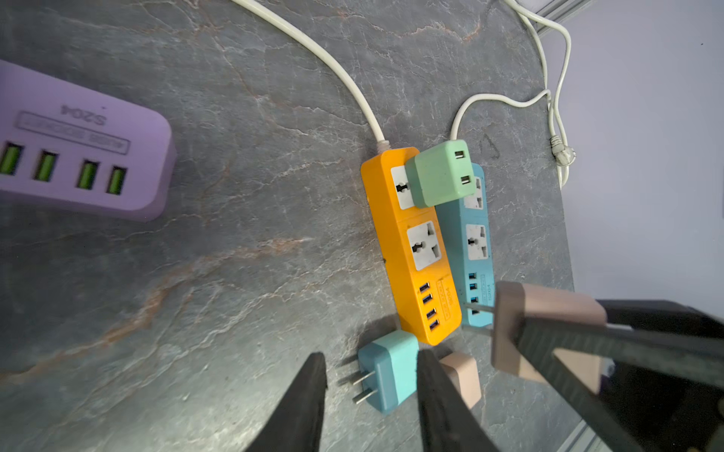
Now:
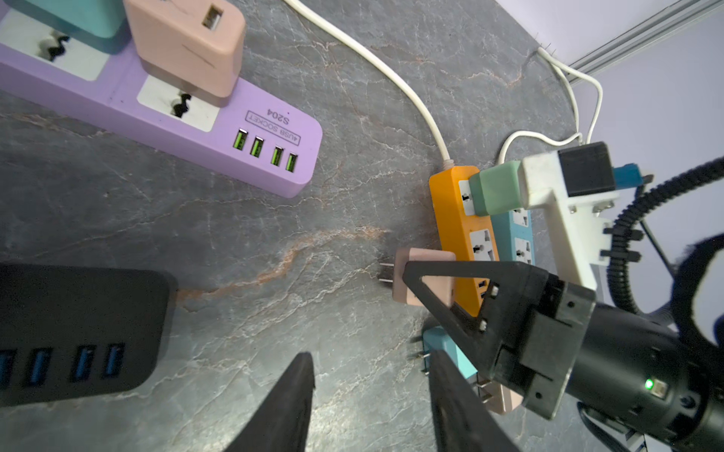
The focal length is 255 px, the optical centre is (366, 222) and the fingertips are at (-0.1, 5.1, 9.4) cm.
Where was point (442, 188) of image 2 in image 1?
[373, 179]
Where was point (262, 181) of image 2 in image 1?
[80, 209]
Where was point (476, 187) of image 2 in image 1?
[413, 174]
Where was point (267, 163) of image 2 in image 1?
[69, 187]
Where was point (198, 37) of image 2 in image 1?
out of view
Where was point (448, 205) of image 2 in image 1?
[380, 198]
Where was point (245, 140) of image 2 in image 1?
[21, 158]
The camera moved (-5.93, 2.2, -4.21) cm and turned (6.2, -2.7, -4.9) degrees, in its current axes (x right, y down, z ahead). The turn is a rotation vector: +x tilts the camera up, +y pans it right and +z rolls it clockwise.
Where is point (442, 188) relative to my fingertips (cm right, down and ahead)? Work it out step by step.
Same point in image 1: (373, 179)
Lens distortion: small
Corrected for the turn = (373, 179) rotated by (-6.2, 2.7, 4.9) degrees = (387, 208)
Parallax in x = 387 - 442 = -55 px
Pixels from centre = 387 - 366 = 21 px
Depth = (focal length * move right - pixels from centre * move ahead) / parallax = (255 * (-5.93) - 21 * (-4.21)) / (-55) = (-1512.15 - (-88.41)) / (-55) = -1423.74 / (-55) = 25.9 cm
Right of the camera ≈ 7.7 cm
Down from the camera ≈ -3.1 cm
From the fingertips = (right, down, depth) - fingertips = (7.7, -3.1, 25.9) - (-0.1, 5.1, 9.4) = (7.8, -8.2, 16.5) cm
Would closing now pinch that exact spot? no
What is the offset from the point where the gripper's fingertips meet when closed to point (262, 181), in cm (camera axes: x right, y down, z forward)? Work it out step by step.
Same point in image 1: (80, 209)
Lens distortion: small
Corrected for the turn = (80, 209) rotated by (-6.2, 2.7, 4.9) degrees = (108, 214)
Parallax in x = 108 - 262 = -154 px
Pixels from centre = 108 - 366 = -258 px
Depth = (focal length * move right - pixels from centre * move ahead) / parallax = (255 * (-5.93) - (-258) * (-4.21)) / (-154) = (-1512.15 - 1086.18) / (-154) = -2598.33 / (-154) = 16.9 cm
Right of the camera ≈ -6.9 cm
Down from the camera ≈ -2.5 cm
From the fingertips = (right, down, depth) - fingertips = (-6.9, -2.5, 16.9) - (-0.1, 5.1, 9.4) = (-6.8, -7.6, 7.5) cm
Would closing now pinch that exact spot? no
